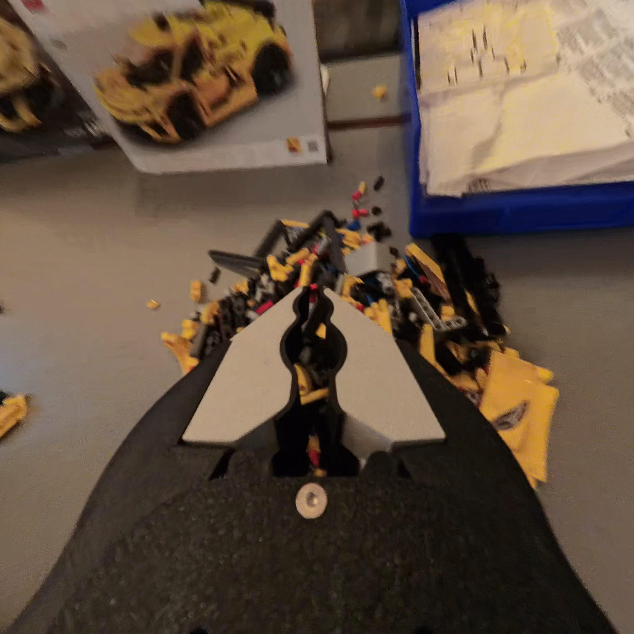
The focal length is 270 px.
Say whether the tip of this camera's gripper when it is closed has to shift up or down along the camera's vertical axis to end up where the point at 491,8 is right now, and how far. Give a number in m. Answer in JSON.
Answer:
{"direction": "up", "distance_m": 0.290}

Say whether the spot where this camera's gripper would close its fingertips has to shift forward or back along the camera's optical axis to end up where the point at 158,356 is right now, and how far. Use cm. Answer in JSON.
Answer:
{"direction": "forward", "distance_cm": 8.4}

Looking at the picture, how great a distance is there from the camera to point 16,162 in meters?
0.449

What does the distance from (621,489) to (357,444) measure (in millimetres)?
187

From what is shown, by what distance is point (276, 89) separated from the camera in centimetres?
26.7

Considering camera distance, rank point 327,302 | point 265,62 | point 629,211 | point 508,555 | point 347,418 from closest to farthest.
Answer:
point 508,555 → point 347,418 → point 327,302 → point 629,211 → point 265,62

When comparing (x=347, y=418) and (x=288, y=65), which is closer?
(x=347, y=418)

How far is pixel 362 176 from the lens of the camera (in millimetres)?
294

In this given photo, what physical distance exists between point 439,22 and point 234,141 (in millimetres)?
248

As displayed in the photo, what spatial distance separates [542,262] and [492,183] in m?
0.079

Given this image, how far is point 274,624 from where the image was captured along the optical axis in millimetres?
37

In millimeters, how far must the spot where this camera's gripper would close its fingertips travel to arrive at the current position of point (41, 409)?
271

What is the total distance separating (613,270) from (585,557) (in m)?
0.191

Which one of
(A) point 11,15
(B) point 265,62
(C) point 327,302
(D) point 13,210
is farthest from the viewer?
(D) point 13,210

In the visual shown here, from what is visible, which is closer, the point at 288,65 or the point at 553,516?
the point at 553,516

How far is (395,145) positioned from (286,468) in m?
0.342

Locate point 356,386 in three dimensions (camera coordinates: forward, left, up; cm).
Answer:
(7.8, -1.2, -2.0)

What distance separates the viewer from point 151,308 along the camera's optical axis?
0.259 meters

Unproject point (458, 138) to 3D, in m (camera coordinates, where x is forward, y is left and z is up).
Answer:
(0.204, -0.108, 0.136)

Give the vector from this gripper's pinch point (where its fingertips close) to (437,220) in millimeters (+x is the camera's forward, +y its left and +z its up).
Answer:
(49, -92, 58)

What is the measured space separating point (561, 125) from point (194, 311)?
0.314 meters

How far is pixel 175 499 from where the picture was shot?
50mm

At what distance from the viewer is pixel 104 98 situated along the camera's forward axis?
292 millimetres

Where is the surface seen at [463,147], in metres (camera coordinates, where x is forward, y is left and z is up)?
(0.196, -0.108, 0.125)

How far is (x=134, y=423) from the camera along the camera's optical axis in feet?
0.700

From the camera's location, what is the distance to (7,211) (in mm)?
385

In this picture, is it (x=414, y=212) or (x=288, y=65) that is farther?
(x=288, y=65)
